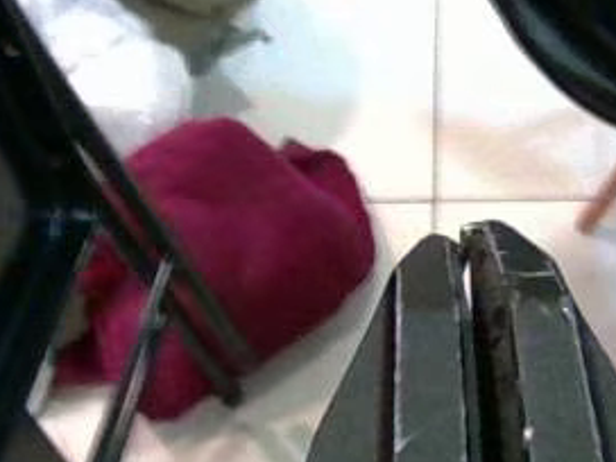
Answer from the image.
**In this picture, how far from the camera is the spot at x=227, y=288?
Options: 35.7 in | 17.1 in | 156.7 in | 74.8 in**
35.7 in

**Give the depth of the spot at x=1, y=46 relative to the camera.
Options: 50.6 in | 10.7 in | 23.3 in**
23.3 in

**Compute the depth of the spot at x=236, y=157 in camera coordinates.
Options: 36.4 in | 23.4 in**
36.4 in

**How far off is the spot at x=422, y=266 from whoever took this picture?
Options: 1.0 in | 3.7 in | 1.9 in**
3.7 in

**Is the spot at x=152, y=148 further back in the scene than the spot at x=492, y=356?
Options: No | Yes**
Yes

**Give me the depth of the spot at x=429, y=449.
Options: 2.9 in | 6.2 in**
2.9 in

**Please compute the straight-line distance between the spot at x=227, y=288 and the spot at x=422, y=266.
Options: 127.0 in | 32.3 in | 251.9 in | 64.0 in**
32.3 in

